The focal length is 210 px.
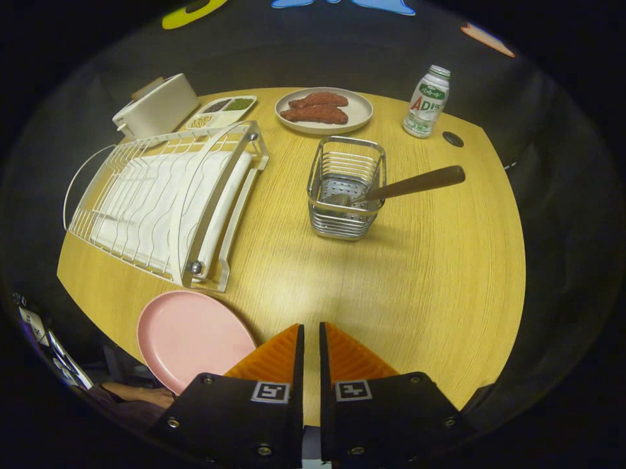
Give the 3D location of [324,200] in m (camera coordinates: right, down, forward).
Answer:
(0.014, -0.049, 0.263)

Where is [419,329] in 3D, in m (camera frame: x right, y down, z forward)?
(0.131, 0.131, 0.213)

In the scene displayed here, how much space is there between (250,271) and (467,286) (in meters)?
0.296

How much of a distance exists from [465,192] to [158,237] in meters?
0.518

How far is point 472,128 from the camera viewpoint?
15.50 inches

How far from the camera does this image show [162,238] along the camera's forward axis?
265 millimetres

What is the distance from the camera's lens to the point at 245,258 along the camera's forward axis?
257 millimetres

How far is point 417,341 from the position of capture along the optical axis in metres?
0.207

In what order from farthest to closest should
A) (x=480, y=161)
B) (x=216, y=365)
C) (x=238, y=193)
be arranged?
(x=480, y=161), (x=238, y=193), (x=216, y=365)

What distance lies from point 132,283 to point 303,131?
16.32 inches

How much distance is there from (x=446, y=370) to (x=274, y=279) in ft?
0.896

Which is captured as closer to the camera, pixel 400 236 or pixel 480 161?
pixel 400 236

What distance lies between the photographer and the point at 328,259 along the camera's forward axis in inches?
10.01

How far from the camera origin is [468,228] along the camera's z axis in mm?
275

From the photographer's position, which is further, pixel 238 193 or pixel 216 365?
pixel 238 193

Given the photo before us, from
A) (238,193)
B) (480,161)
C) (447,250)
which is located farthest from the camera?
(480,161)

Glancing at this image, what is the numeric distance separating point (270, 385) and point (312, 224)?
0.666ft

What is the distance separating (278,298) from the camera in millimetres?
234

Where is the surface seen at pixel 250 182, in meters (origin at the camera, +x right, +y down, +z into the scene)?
(-0.090, -0.087, 0.293)

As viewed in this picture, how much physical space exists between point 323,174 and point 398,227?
0.423 ft

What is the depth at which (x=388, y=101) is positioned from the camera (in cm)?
41.9

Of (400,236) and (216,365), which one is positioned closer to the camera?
(216,365)

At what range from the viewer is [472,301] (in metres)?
0.225
